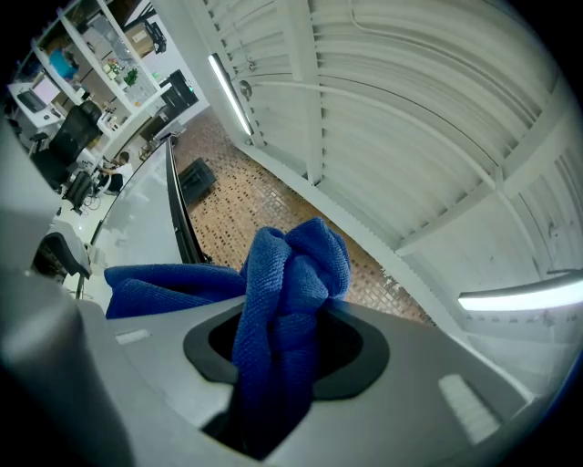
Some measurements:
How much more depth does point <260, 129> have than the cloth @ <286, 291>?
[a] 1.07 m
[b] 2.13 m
[b] 2.13 m
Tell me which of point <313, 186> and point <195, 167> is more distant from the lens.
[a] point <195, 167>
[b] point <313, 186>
[a] point <195, 167>
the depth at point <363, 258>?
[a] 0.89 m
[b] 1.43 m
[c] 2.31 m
[b] 1.43 m
